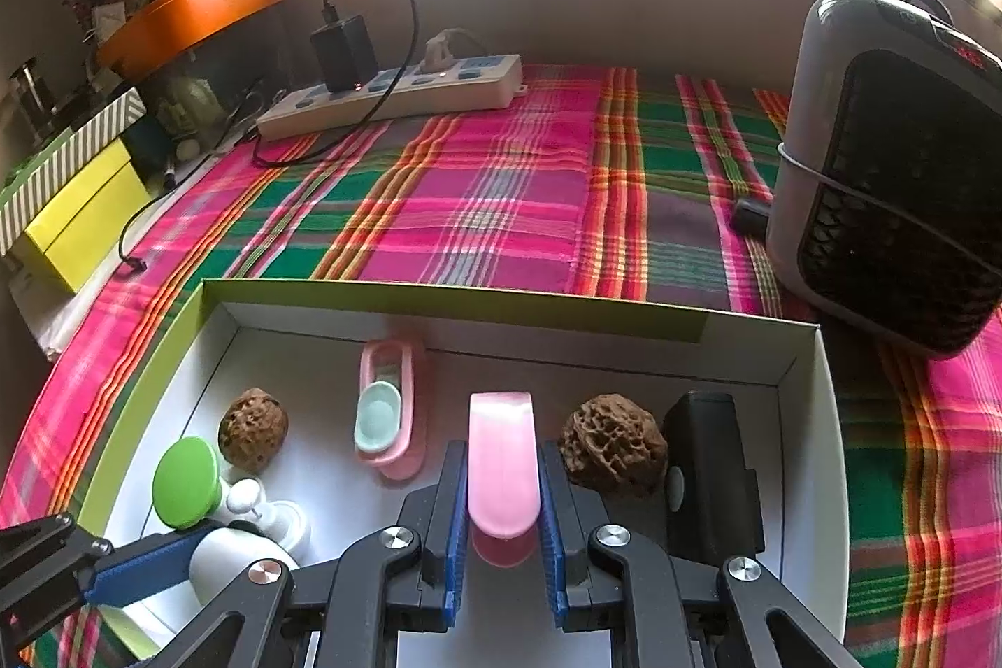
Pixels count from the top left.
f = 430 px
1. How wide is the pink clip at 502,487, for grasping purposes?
1.8cm
